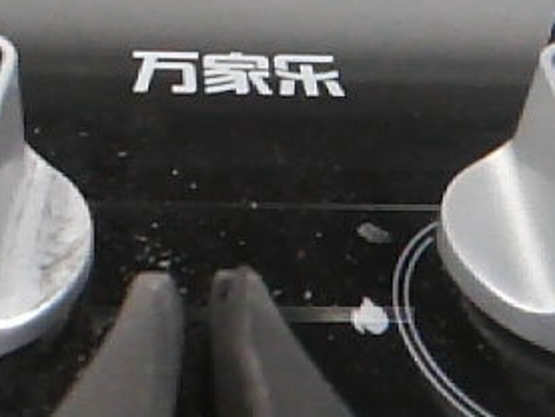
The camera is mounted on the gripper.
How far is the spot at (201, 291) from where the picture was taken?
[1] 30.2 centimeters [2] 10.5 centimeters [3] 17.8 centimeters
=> 3
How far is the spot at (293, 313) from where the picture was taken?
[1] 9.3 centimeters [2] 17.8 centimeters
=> 2
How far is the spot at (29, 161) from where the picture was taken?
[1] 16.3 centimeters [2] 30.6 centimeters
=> 1
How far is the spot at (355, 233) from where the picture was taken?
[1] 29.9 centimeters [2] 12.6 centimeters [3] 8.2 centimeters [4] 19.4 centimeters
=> 4
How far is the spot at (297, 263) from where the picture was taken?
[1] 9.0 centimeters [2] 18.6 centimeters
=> 2
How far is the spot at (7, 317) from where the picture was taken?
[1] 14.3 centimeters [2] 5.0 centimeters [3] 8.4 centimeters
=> 1
